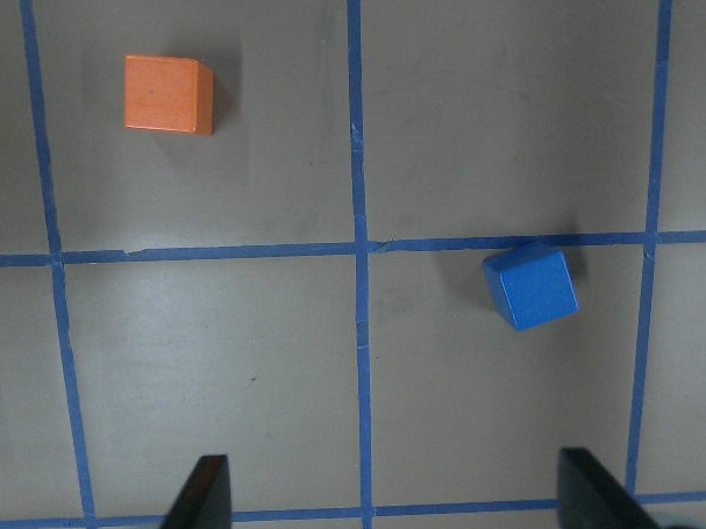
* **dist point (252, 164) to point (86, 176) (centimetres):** 13.1
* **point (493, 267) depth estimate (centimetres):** 41.6
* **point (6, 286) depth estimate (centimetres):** 43.9
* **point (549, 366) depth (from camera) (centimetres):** 46.6
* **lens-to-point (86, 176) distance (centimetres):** 42.5
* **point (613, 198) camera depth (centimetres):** 44.1
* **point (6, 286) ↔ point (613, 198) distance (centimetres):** 50.1
